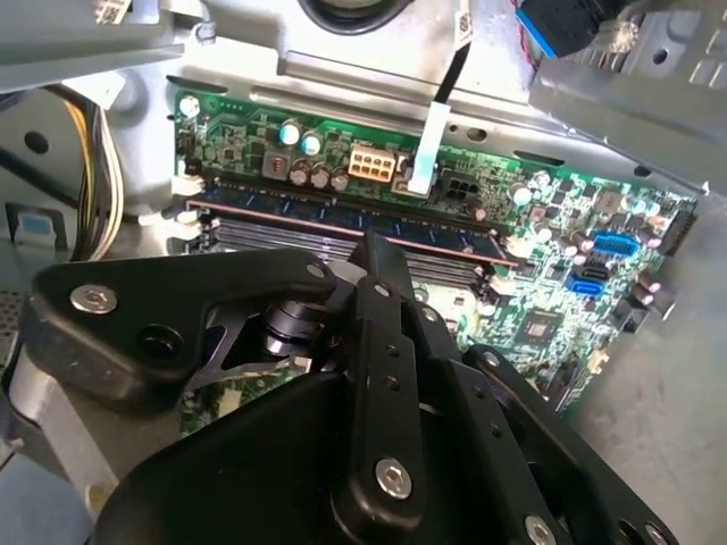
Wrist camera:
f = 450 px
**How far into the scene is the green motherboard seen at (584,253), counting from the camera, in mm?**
225 millimetres, roughly.

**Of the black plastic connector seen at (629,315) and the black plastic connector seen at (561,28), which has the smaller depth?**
I'd say the black plastic connector seen at (561,28).

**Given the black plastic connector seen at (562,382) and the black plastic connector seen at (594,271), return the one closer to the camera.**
The black plastic connector seen at (594,271) is closer.

